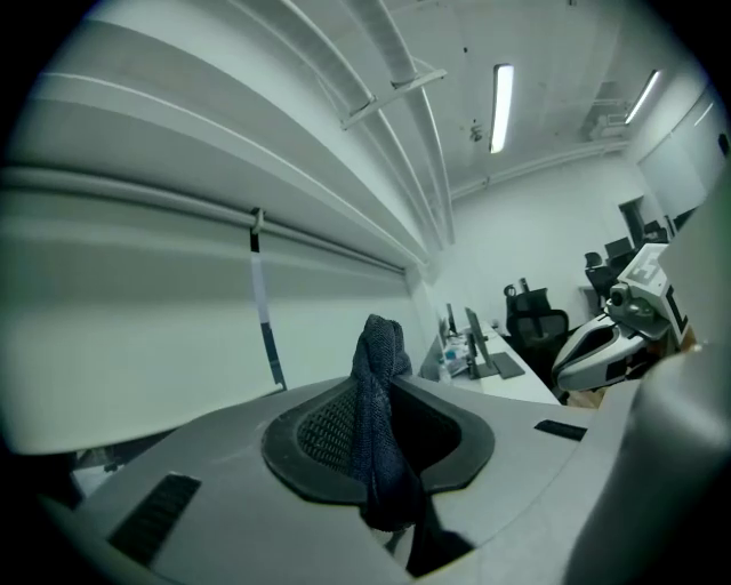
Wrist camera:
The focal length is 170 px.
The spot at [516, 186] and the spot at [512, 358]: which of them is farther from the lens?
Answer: The spot at [516, 186].
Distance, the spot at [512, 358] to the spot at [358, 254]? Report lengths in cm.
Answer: Around 131.8 cm.
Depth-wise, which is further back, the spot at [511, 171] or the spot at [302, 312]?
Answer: The spot at [511, 171].
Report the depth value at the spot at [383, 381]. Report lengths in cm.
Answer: Around 9.4 cm.
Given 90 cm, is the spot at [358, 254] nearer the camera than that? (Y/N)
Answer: N.
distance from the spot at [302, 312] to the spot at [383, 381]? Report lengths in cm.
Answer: Around 62.4 cm.
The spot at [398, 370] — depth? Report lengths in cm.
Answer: Around 10.1 cm.
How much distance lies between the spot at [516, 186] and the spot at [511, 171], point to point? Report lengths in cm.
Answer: Around 35.7 cm.
